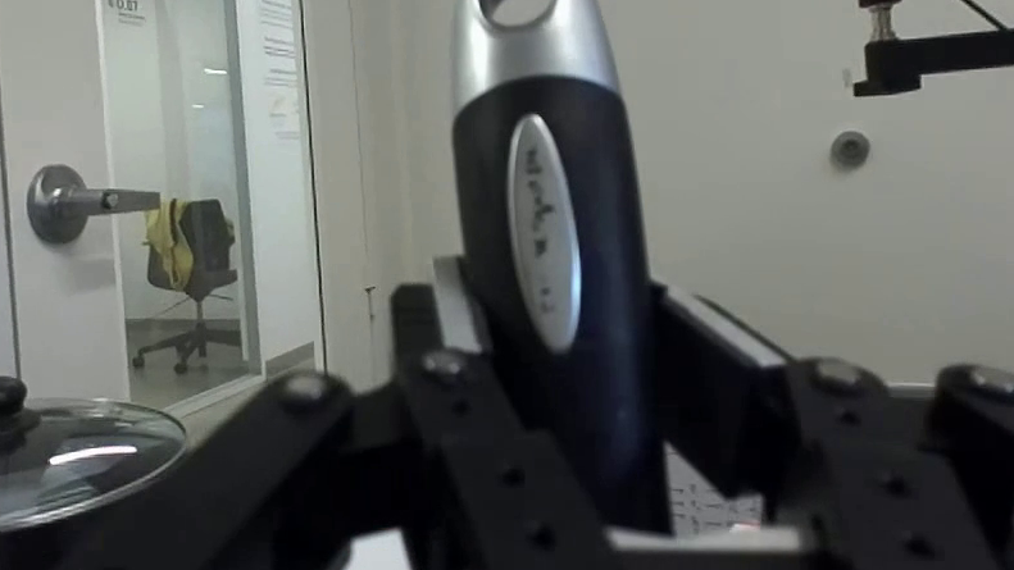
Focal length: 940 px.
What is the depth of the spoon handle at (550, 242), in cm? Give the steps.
True size ≈ 2.8 cm
Edge pixels: (465, 254), (643, 231)
Size in the image = √((643 - 465)² + (254 - 231)²) = 179 px
Depth = focal length × true size / size in the image = 940 × 2.8 / 179 = 14.7 cm
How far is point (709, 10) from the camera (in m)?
1.727
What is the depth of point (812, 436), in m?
0.111
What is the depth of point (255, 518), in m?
0.097
